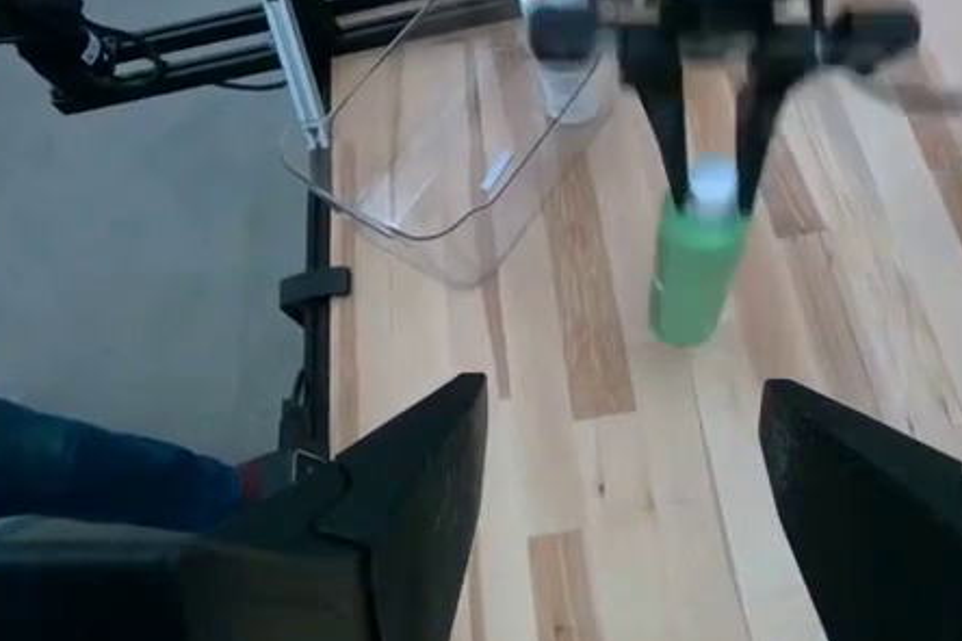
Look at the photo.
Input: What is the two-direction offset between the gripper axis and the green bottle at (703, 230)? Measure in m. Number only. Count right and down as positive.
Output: (0.061, 0.046)
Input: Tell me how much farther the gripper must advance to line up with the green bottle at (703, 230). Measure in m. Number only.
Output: 0.254
